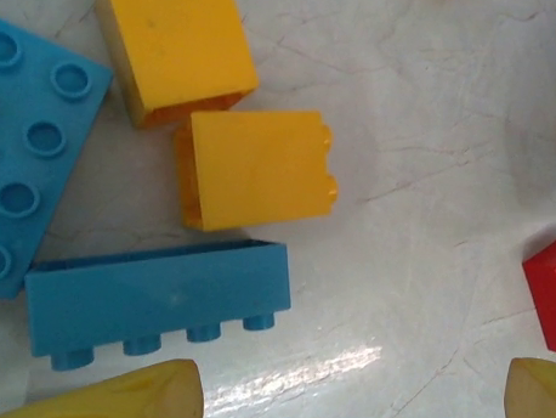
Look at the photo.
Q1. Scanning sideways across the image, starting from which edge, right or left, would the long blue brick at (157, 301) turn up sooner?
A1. left

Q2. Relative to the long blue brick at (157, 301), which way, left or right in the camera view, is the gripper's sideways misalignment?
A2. right

